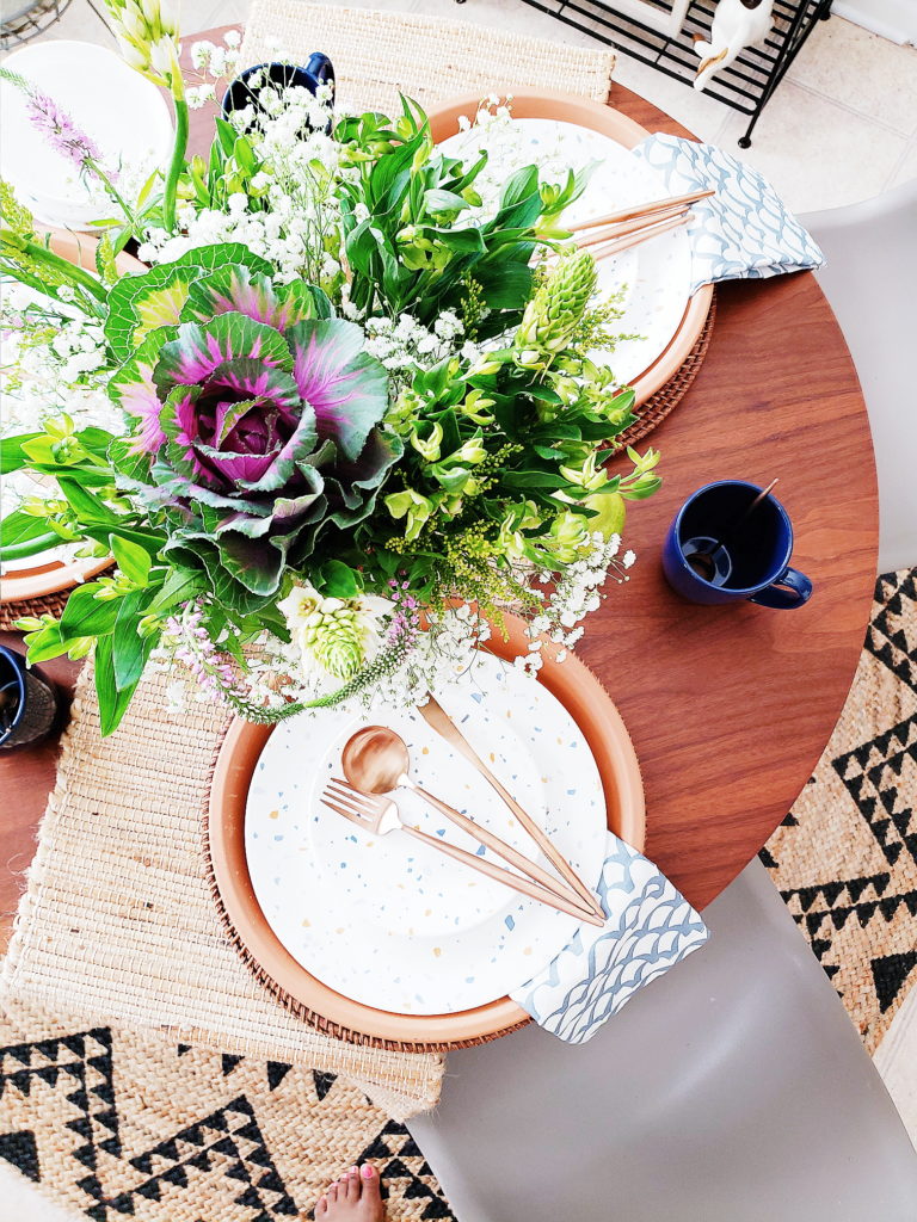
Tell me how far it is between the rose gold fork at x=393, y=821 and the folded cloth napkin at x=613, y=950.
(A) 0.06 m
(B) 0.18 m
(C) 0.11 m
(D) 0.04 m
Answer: B
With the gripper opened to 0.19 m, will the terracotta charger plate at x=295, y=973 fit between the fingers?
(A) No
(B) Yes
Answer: A
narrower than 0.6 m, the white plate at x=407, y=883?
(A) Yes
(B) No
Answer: A
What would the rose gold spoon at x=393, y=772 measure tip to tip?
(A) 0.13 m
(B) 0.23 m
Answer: B
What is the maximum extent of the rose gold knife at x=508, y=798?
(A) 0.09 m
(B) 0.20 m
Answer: B
